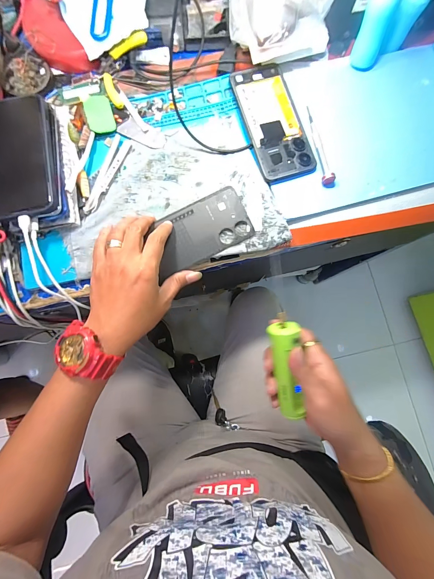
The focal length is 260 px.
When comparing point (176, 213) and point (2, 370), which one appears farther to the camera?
point (2, 370)

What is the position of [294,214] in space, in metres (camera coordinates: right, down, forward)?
(0.105, -0.101, 0.356)

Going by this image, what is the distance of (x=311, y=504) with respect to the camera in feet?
1.10

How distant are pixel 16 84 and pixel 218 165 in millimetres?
322

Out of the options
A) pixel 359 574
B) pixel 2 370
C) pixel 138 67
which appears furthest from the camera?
pixel 2 370

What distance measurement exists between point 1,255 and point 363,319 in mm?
1409

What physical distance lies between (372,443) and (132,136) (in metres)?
0.50

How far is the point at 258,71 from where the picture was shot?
375 millimetres

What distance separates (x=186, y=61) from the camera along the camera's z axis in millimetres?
404

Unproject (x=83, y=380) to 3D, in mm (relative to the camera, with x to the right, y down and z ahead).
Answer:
(-142, 97, 282)

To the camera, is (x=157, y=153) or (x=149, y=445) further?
(x=149, y=445)

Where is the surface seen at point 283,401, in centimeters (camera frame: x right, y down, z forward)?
(8.3, 13.9, 32.8)

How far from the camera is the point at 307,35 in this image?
1.197 ft

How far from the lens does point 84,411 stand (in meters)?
0.29

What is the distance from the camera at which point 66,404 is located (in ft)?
0.91

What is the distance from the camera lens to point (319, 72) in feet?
1.33

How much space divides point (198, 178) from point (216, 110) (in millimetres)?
106

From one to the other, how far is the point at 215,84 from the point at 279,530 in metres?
0.55

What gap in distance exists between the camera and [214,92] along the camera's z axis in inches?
15.22

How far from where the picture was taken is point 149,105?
38.8 cm

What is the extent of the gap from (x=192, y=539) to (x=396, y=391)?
1265 mm

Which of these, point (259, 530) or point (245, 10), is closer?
point (259, 530)

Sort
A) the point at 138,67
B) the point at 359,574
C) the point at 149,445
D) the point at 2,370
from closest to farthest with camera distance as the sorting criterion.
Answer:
the point at 359,574
the point at 138,67
the point at 149,445
the point at 2,370
